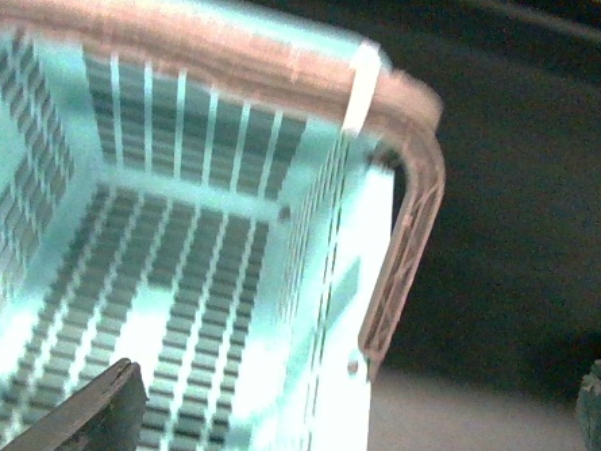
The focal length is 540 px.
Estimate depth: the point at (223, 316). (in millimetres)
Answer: 451
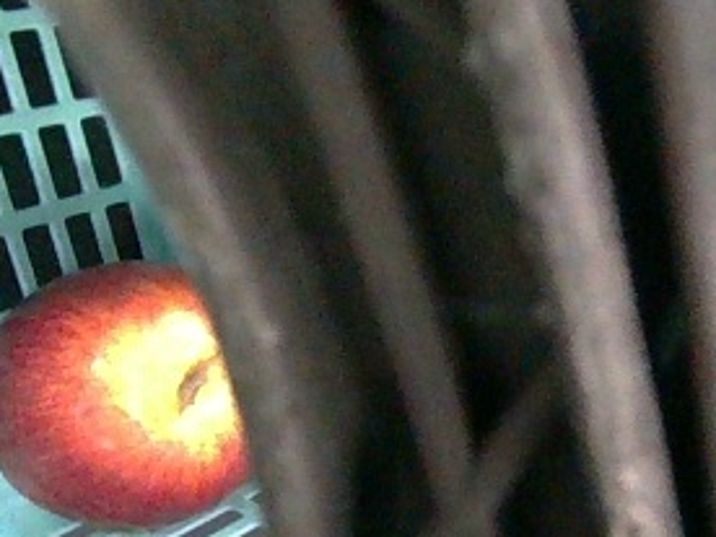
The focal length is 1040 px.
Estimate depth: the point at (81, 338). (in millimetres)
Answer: 289
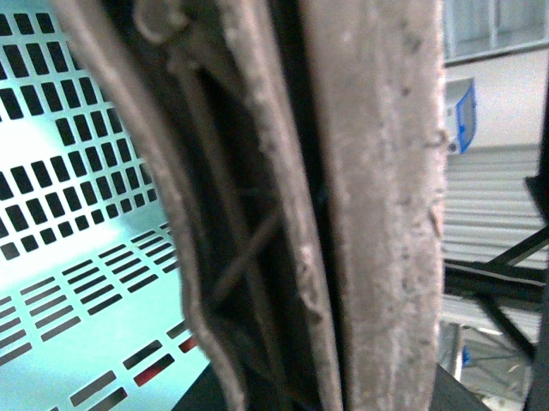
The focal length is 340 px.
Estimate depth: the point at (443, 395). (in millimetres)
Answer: 58
